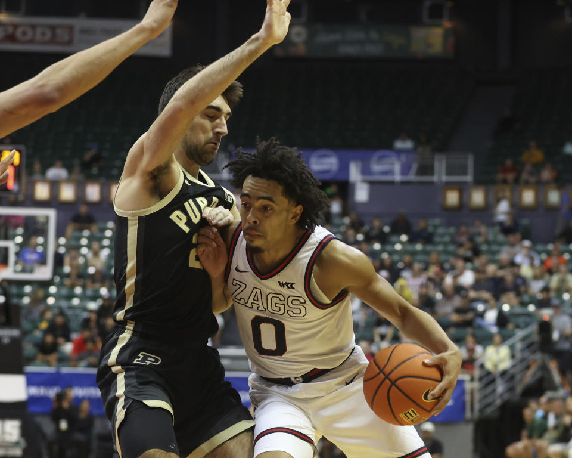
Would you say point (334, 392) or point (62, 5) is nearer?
point (334, 392)

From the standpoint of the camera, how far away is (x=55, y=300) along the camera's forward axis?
15.3m

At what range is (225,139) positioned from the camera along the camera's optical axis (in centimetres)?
2242

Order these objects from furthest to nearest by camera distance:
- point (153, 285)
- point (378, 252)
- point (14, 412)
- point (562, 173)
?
point (562, 173)
point (378, 252)
point (14, 412)
point (153, 285)

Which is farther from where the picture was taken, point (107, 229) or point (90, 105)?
point (90, 105)

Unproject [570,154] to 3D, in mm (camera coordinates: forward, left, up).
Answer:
(19578, -6844, 1799)

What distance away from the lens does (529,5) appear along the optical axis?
2480 cm

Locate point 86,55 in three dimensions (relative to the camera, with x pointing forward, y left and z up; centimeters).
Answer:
(213, 52, 46)

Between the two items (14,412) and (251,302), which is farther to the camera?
(14,412)

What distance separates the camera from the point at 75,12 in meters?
25.1

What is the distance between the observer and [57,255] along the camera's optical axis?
53.9ft

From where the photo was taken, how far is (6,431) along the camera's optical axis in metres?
10.6

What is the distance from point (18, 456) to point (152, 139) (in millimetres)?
8361

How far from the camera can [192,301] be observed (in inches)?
149

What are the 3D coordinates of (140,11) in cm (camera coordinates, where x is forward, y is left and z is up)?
(2538, 452, 677)

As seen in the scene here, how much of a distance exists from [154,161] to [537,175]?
1641 centimetres

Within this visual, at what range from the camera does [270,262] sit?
12.9 ft

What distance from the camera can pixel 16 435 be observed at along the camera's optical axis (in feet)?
34.8

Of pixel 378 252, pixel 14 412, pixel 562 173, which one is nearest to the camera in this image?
pixel 14 412

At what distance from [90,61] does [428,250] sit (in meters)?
14.7

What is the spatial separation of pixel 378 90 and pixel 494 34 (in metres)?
4.21

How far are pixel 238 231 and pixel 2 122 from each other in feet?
6.90

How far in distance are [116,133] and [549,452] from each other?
55.7ft
